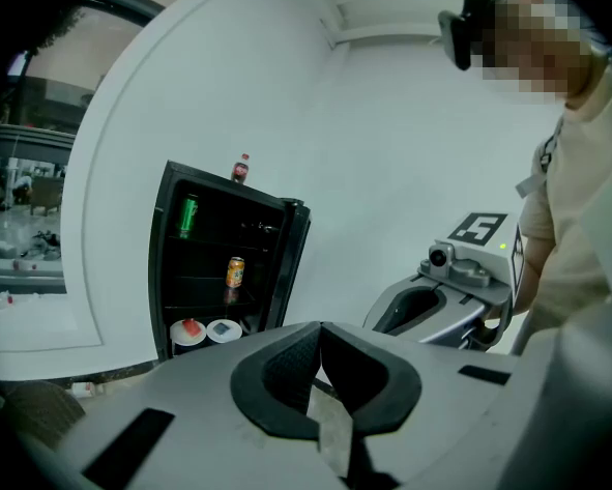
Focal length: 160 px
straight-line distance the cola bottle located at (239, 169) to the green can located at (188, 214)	268 mm.
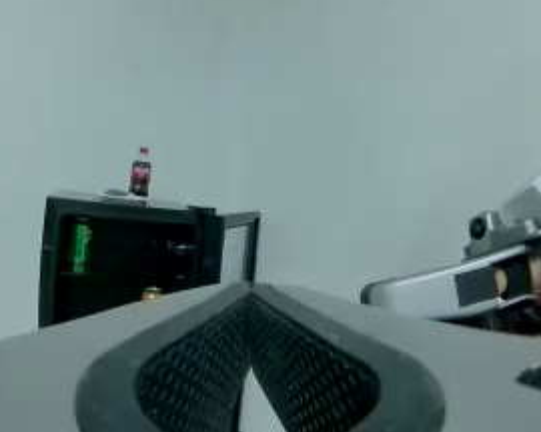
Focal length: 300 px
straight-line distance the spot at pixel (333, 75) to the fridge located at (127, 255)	862 mm.
